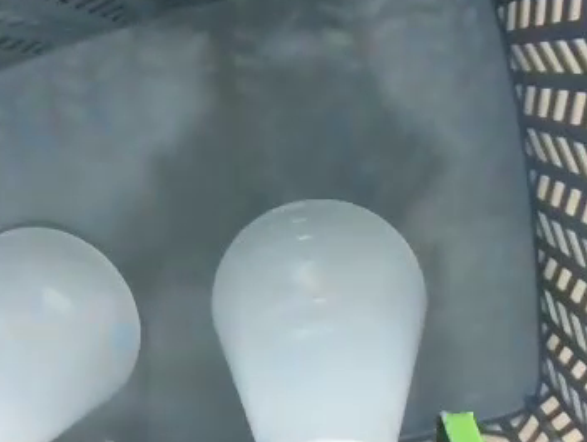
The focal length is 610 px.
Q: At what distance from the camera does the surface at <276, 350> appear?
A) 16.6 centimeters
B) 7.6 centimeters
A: A) 16.6 centimeters
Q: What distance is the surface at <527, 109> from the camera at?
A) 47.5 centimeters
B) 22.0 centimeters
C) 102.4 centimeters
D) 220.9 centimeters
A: B) 22.0 centimeters
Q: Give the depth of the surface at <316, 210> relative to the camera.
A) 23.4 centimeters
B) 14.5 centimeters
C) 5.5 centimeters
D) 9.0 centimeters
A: A) 23.4 centimeters
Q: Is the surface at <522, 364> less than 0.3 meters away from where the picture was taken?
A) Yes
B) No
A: A) Yes
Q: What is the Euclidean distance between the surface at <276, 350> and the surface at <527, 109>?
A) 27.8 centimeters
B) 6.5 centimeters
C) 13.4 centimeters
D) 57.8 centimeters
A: C) 13.4 centimeters
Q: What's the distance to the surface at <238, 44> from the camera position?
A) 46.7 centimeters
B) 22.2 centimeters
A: B) 22.2 centimeters
